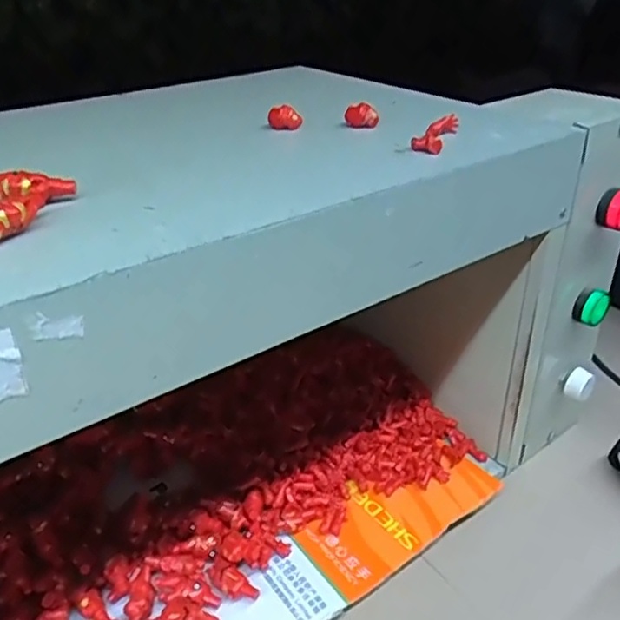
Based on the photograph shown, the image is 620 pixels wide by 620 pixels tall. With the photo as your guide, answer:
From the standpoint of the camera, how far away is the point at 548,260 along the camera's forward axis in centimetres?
42.1

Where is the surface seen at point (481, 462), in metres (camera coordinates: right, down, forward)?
(0.141, 0.126, 0.517)

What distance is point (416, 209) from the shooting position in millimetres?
314

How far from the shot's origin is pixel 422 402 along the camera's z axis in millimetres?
547

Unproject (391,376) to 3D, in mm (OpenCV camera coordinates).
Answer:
(73, 60, 563)

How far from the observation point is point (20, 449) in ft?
0.752

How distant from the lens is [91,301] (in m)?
0.225

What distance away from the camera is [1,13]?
151.6 centimetres

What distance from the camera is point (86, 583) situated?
1.335ft

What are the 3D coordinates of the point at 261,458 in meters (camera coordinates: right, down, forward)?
(-0.037, 0.115, 0.486)

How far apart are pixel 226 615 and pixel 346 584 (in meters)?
0.082

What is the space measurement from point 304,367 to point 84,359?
35.5cm

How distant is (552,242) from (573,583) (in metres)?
0.237

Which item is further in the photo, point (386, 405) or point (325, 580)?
point (386, 405)

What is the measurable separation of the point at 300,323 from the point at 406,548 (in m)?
0.229

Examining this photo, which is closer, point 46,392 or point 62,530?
point 46,392

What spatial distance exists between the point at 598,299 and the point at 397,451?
19.7 cm

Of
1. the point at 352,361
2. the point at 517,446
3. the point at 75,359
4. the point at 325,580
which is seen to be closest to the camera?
the point at 75,359

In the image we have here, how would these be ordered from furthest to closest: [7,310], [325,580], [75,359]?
1. [325,580]
2. [75,359]
3. [7,310]

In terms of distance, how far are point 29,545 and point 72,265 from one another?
272 millimetres

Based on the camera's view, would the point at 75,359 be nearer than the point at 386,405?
Yes

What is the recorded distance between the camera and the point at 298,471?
0.475 metres

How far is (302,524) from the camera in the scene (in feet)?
1.492
